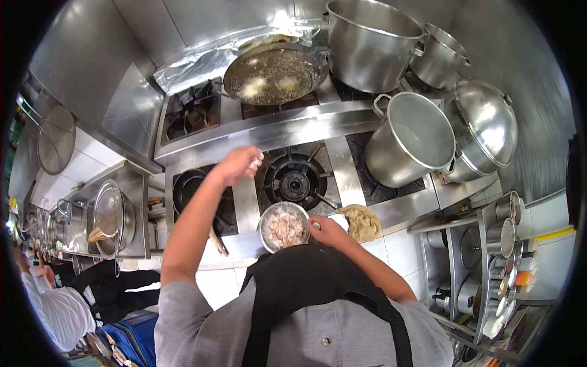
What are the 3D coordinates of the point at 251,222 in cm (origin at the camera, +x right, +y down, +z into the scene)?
(-15.5, 14.4, 68.1)

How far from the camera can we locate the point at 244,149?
416mm

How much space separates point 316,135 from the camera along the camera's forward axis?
30.00 inches

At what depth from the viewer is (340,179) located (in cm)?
70.5

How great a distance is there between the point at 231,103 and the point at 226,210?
443 mm

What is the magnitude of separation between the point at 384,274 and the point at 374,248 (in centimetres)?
109.4

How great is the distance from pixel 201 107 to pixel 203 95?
87mm

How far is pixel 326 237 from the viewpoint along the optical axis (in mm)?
482

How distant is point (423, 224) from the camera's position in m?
1.332

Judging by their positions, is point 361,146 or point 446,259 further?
point 446,259

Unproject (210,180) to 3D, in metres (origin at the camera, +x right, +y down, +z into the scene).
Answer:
(-0.173, -0.005, 0.368)

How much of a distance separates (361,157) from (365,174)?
0.068m

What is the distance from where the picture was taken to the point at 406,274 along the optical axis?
127.0 cm

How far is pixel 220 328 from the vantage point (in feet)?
0.550

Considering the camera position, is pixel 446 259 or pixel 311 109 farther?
pixel 446 259

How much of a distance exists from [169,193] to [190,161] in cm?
17.6

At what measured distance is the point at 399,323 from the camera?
17.6 centimetres

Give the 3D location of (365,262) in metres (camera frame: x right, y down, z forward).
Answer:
(0.178, 0.195, 0.413)

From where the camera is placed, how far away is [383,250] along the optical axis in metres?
1.316

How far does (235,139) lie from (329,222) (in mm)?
543
